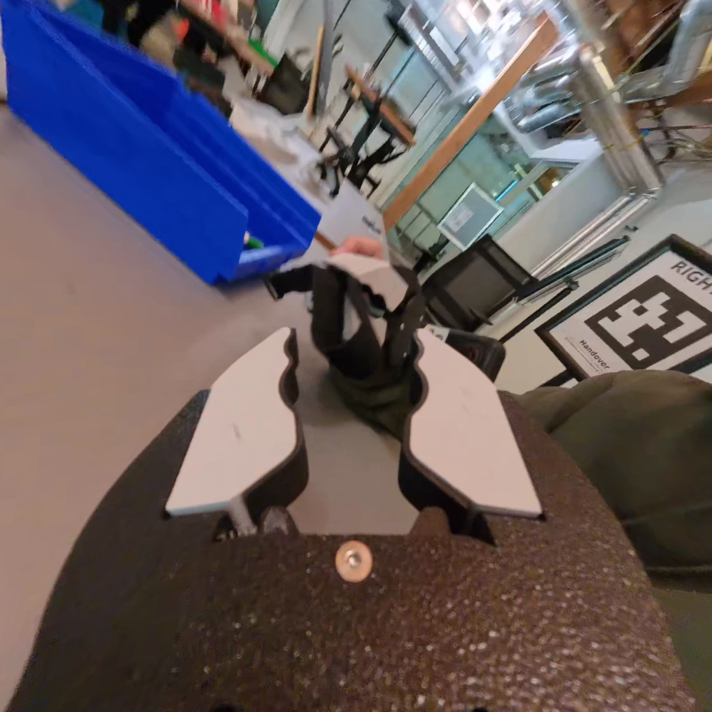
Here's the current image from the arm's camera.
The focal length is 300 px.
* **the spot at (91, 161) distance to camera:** 31 centimeters
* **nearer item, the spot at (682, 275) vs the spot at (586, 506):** the spot at (586, 506)
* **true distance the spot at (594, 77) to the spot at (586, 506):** 399 centimeters
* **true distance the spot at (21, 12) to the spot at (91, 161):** 11 centimeters
